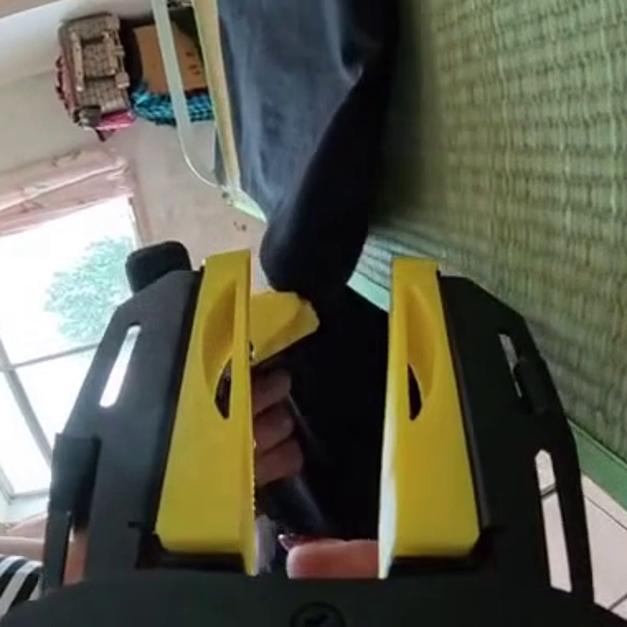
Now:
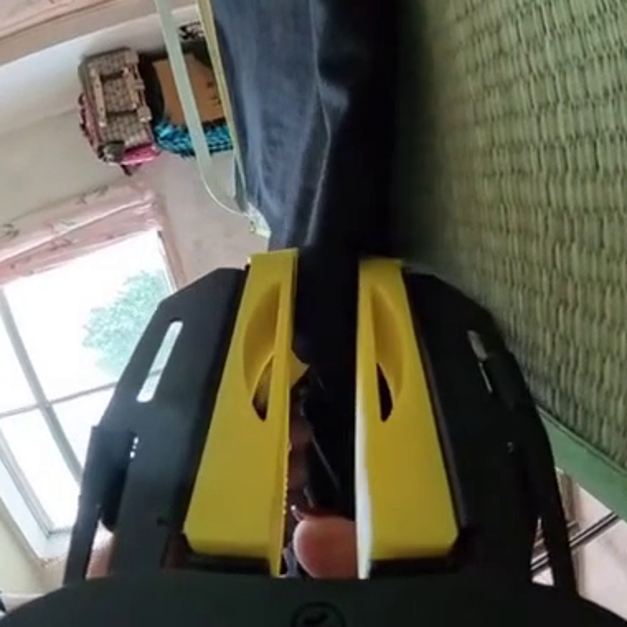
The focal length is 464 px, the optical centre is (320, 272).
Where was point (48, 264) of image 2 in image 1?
[16, 227]
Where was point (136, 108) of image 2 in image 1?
[114, 73]
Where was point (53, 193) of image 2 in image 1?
[25, 155]
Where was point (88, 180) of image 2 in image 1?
[60, 144]
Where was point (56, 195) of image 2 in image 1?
[28, 157]
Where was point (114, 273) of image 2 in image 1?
[80, 237]
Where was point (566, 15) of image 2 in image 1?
[524, 89]
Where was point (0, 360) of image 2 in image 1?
out of view
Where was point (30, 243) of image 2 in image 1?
out of view
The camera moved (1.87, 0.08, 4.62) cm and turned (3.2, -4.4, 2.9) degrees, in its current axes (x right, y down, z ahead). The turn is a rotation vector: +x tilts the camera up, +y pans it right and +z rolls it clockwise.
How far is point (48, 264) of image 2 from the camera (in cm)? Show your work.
Same point in image 1: (16, 227)
Lens distortion: too large to triangulate
Depth by eye ≈ 287.9 cm
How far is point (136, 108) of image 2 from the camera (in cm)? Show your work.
Same point in image 1: (114, 73)
Lens distortion: too large to triangulate
Depth by eye ≈ 212.6 cm
